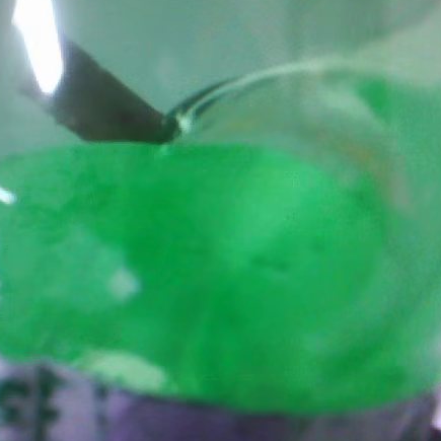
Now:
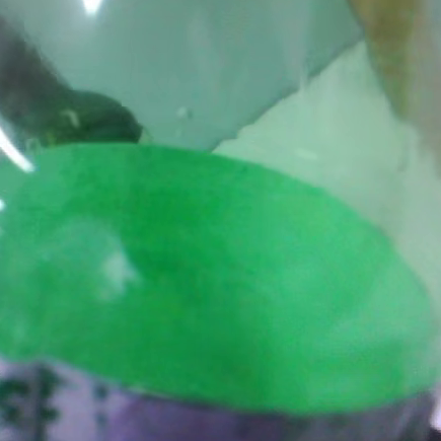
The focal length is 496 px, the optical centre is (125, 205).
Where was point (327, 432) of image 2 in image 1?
on the gripper
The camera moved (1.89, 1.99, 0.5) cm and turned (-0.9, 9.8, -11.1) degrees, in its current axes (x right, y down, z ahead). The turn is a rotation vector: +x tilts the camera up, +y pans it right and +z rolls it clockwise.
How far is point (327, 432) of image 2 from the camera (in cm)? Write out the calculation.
Match in image 1: it moves with the camera, so can't triangulate
Depth ≈ 7.2 cm
